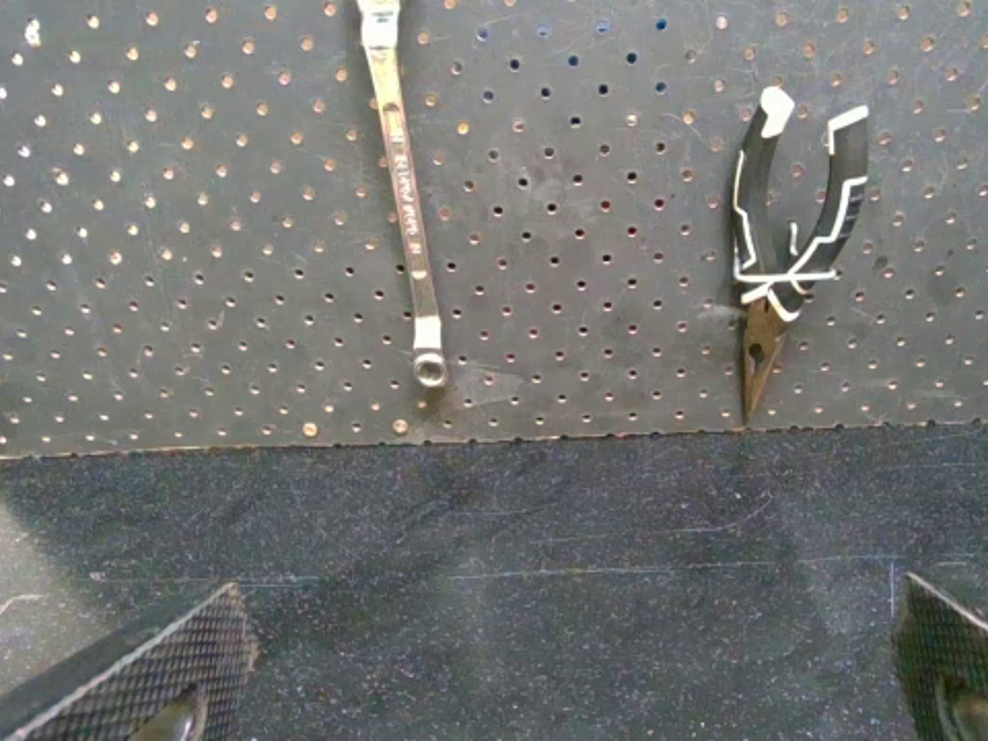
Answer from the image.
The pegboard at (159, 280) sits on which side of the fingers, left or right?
left
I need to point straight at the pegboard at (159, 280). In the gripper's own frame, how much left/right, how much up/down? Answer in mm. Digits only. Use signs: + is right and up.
(-218, -35)
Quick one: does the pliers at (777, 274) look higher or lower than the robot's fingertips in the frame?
higher
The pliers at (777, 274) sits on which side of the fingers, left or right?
right
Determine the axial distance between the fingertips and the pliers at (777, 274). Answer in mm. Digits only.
232
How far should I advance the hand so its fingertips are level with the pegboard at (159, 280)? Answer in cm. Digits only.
24.0
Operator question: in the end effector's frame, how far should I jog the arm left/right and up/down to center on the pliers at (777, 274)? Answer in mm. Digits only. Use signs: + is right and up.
(88, -23)
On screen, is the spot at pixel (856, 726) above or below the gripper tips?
below
